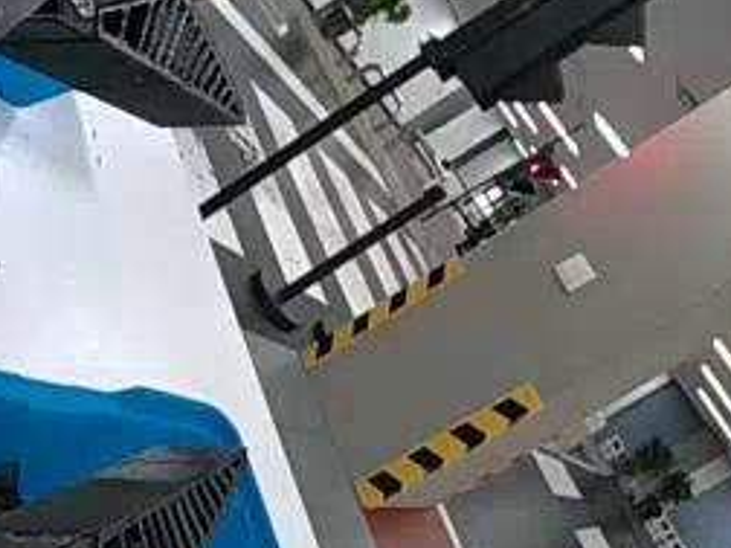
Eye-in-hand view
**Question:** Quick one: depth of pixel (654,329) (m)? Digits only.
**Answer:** 2.14

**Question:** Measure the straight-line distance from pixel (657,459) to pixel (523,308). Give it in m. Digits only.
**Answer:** 8.56

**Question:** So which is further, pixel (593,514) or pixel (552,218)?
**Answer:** pixel (593,514)

